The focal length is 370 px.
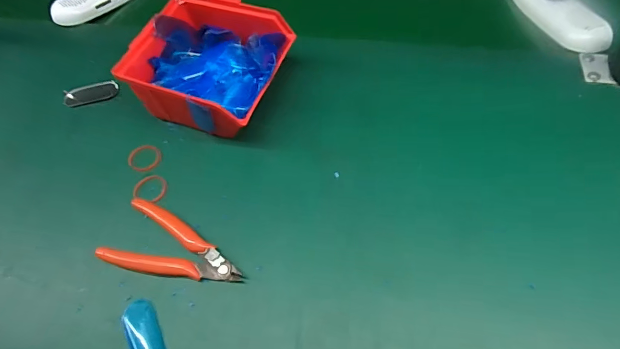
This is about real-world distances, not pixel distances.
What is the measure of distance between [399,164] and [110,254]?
0.26 meters

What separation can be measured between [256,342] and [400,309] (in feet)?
0.36

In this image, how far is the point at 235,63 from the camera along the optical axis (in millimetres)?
372

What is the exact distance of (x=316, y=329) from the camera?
0.27 m

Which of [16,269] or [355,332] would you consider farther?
[16,269]

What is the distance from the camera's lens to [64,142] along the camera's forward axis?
399mm

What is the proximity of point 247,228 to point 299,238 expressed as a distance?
1.81 inches

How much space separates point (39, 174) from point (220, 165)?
183 millimetres

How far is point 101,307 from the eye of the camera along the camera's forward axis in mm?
298

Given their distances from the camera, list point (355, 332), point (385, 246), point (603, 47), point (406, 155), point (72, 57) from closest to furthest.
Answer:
1. point (355, 332)
2. point (385, 246)
3. point (406, 155)
4. point (603, 47)
5. point (72, 57)

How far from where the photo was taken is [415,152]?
1.110 ft

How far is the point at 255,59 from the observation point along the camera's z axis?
0.36 meters

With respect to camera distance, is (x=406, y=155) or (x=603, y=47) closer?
(x=406, y=155)

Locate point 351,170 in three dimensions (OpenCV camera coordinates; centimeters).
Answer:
(3.8, -0.4, 33.5)

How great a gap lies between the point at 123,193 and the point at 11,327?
139mm

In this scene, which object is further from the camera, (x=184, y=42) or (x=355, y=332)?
(x=184, y=42)

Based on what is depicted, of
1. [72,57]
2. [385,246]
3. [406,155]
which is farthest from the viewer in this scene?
[72,57]

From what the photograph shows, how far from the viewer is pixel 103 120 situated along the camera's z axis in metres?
0.44

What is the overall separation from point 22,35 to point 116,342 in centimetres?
39.6

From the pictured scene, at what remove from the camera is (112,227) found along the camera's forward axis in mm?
341

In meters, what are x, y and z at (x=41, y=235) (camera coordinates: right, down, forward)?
(-0.238, 0.054, 0.324)

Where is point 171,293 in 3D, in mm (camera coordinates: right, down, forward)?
(-110, 95, 292)

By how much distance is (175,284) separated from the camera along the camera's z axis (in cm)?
29.6
